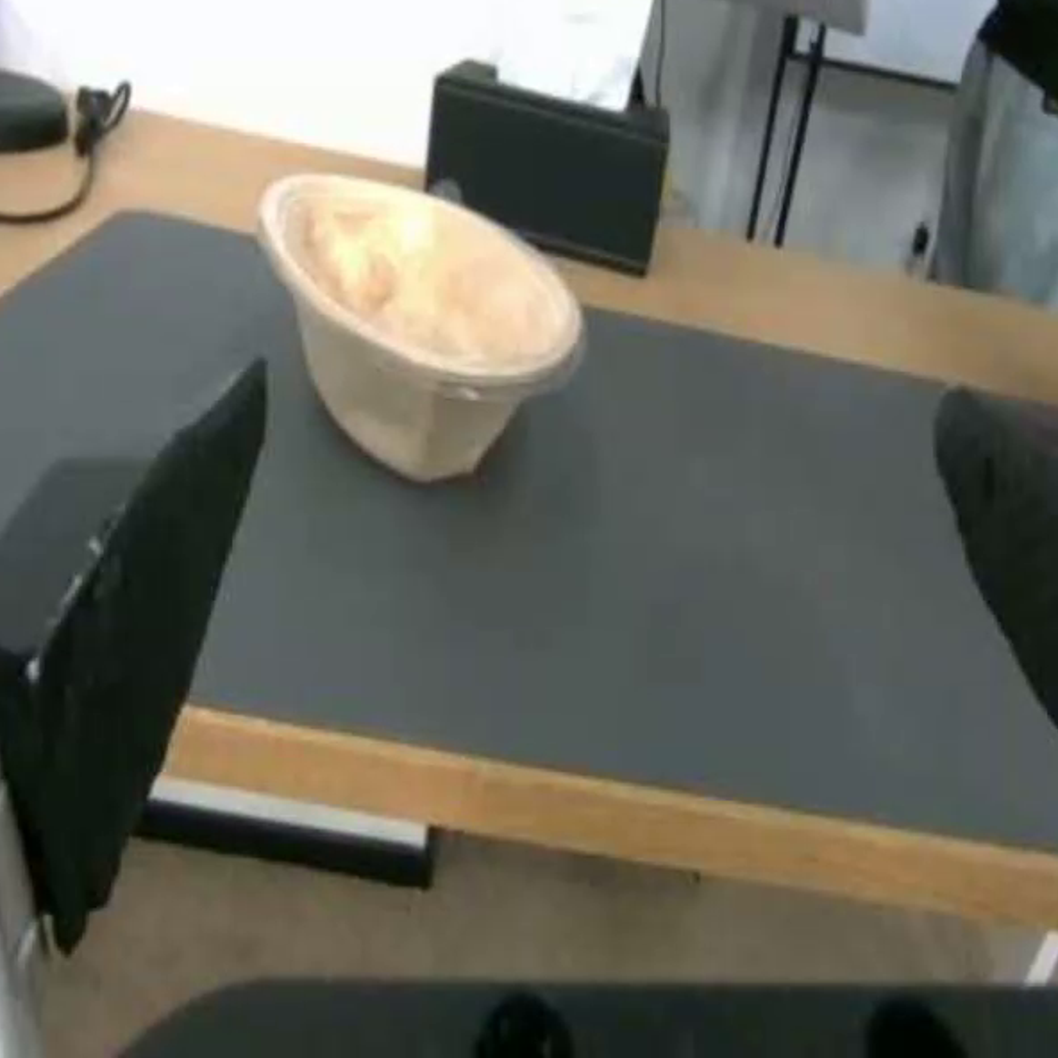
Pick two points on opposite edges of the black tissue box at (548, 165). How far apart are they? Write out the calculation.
Physical size ≈ 19.7 cm
Edge pixels: (429, 134), (661, 195)
Size in pixels = √((661 − 429)² + (195 − 134)²) = 240 px
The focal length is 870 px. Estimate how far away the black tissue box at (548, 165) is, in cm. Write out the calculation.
Depth = focal length × physical size ÷ size in pixels = 870 × 19.7 ÷ 240 = 71.4 cm
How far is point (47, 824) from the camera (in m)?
0.08
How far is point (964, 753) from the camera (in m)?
0.35
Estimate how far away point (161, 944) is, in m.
1.10
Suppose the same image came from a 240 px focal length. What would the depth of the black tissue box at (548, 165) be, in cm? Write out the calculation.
Depth = focal length × physical size ÷ size in pixels = 240 × 19.7 ÷ 240 = 19.7 cm
